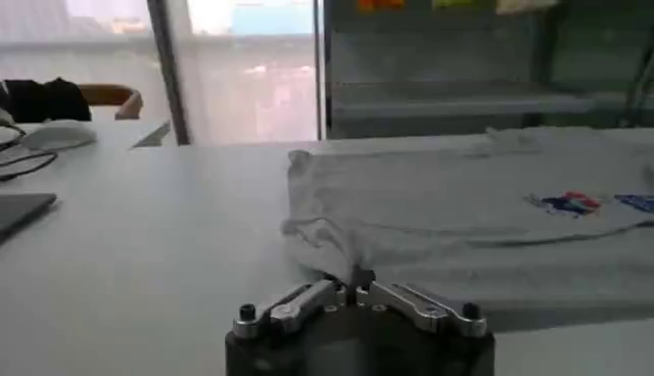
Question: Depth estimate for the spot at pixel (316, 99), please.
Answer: About 162.0 cm

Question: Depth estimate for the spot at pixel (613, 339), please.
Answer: About 19.9 cm

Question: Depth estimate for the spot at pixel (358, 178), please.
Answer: About 41.4 cm

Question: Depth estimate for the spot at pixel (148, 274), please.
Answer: About 26.3 cm

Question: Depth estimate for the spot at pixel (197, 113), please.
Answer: About 166.8 cm

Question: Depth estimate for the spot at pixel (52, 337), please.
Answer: About 21.0 cm

